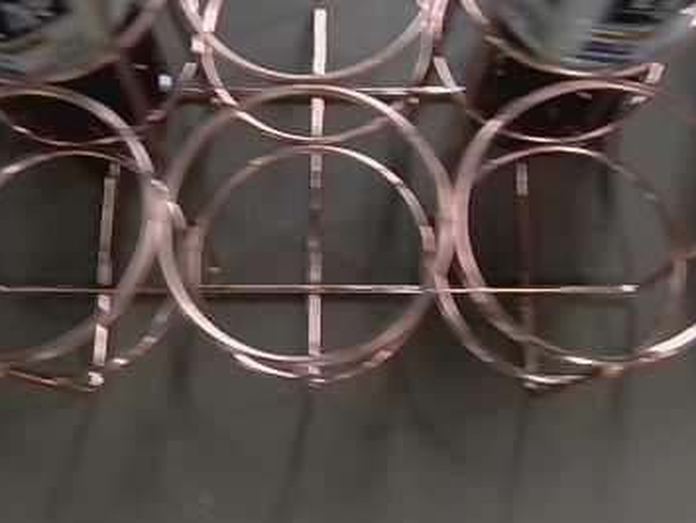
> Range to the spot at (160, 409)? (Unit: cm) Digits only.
37.1
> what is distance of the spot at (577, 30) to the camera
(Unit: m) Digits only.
0.291
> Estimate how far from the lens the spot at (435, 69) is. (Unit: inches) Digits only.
15.9
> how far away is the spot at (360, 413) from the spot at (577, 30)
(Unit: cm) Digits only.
17.1
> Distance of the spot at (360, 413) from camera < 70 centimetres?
yes
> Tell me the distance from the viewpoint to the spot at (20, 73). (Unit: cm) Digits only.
30.0
